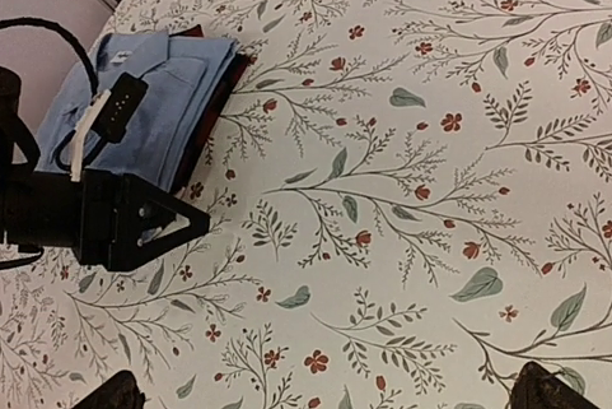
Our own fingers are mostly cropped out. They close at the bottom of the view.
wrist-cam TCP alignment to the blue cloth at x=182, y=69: 6 inches left, 0 inches up
